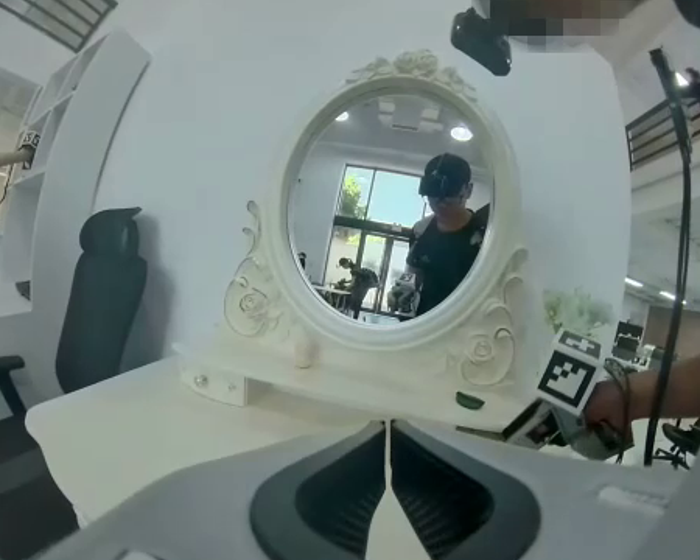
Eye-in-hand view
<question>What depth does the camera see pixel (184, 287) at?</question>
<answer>Approx. 61.1 centimeters.</answer>
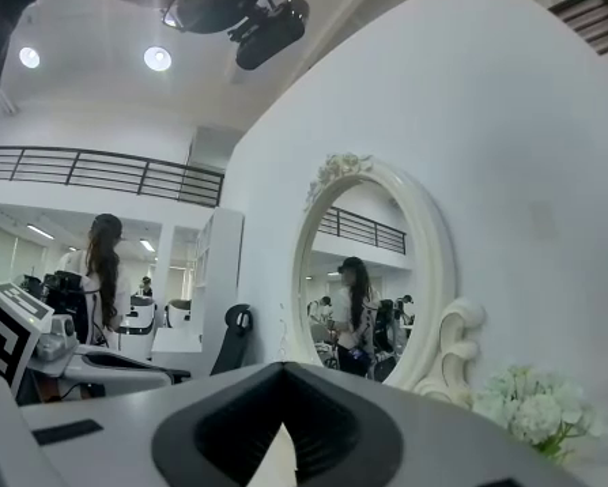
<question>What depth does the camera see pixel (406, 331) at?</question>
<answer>Approx. 36.3 centimeters.</answer>
